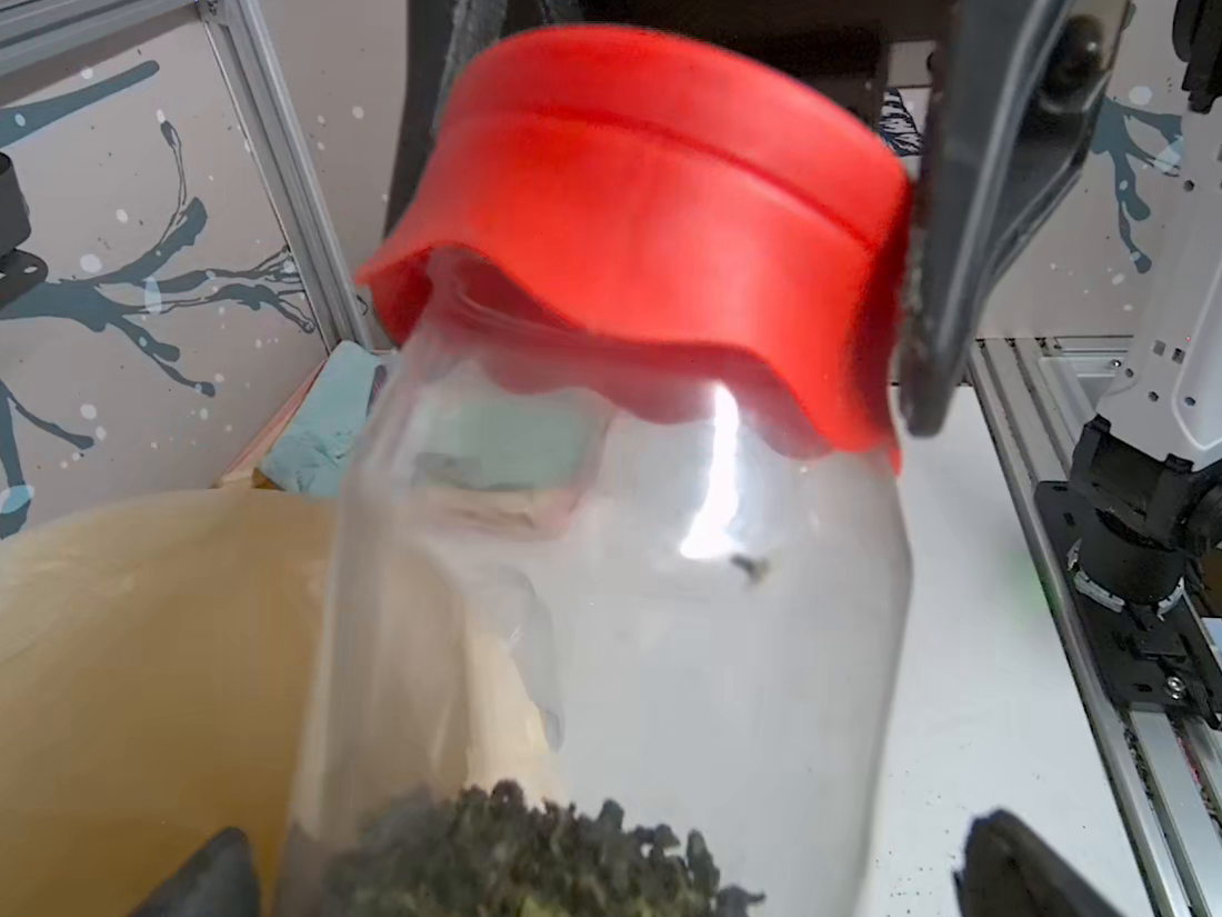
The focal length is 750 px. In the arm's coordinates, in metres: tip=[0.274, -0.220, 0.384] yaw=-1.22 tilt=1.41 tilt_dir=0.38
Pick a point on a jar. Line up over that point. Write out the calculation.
Jar: at (593, 751)
Where the gripper would land: (600, 853)
Gap right in the image ≈ 0.005 m
Gap up in the image ≈ -0.009 m (measured in the arm's xy plane; from this camera angle, the point appears above the landing spot)
Image right, in the arm's axes = (cos(yaw), sin(yaw)) = (cos(-1.22), sin(-1.22)) = (0.344, -0.939)
Image up, in the arm's axes = (-sin(yaw), cos(yaw)) = (0.939, 0.344)
Move = gap right * image right + gap up * image up = 0.005 * (0.344, -0.939) + (-0.009) * (0.939, 0.344) = (-0.007, -0.008) m
Goal = tip + move = (0.274, -0.220) + (-0.007, -0.008) = (0.267, -0.228) m
Length of the move = sqrt((-0.007)^2 + (-0.008)^2) = 0.011 m
Lined up to begin with (within 0.02 m)? 0.011 < 0.02, so yes
